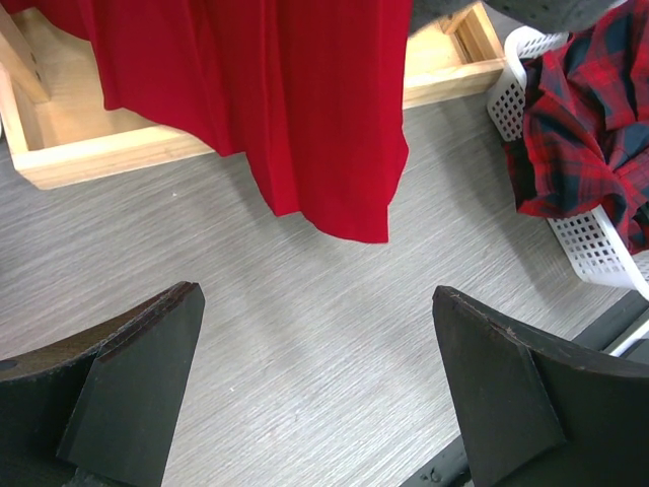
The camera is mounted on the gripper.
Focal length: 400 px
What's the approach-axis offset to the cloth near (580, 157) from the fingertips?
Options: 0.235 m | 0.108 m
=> 0.235 m
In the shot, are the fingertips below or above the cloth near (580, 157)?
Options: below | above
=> below
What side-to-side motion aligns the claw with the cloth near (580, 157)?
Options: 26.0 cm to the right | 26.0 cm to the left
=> 26.0 cm to the right
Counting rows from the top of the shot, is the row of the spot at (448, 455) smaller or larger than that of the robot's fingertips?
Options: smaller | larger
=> larger
